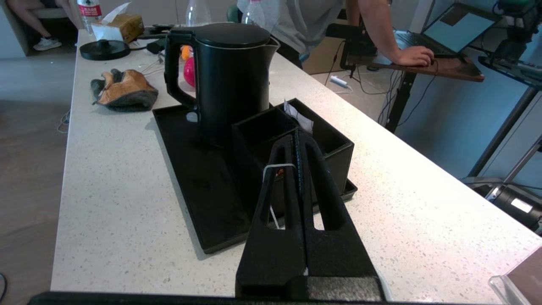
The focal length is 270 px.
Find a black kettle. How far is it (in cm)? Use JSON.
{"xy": [234, 47], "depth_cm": 39.7}
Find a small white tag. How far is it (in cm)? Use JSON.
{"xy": [518, 203], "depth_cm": 87.7}
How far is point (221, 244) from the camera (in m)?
0.334
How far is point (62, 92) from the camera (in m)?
2.507
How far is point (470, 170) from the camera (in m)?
1.441
